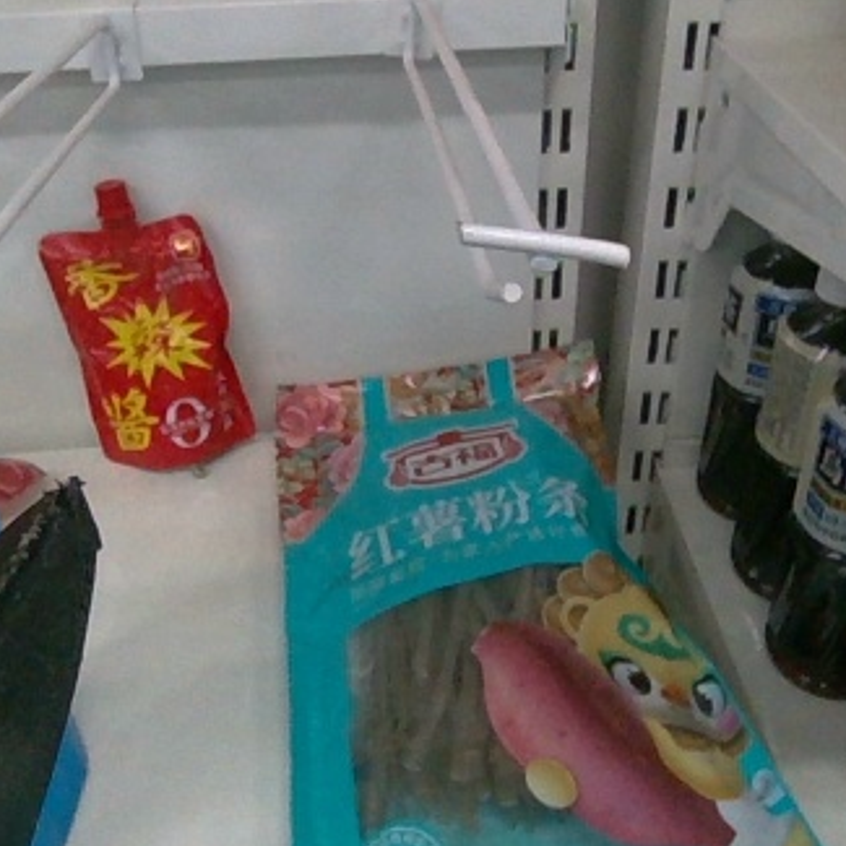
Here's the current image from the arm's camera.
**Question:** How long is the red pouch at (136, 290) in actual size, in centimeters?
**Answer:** approx. 17.5cm

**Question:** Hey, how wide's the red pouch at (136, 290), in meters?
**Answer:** approx. 0.089m

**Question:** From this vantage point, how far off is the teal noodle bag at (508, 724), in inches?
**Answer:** approx. 16.4in

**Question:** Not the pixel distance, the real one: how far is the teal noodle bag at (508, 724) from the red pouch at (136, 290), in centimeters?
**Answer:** approx. 31.3cm

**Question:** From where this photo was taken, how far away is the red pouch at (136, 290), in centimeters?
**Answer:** approx. 58.7cm

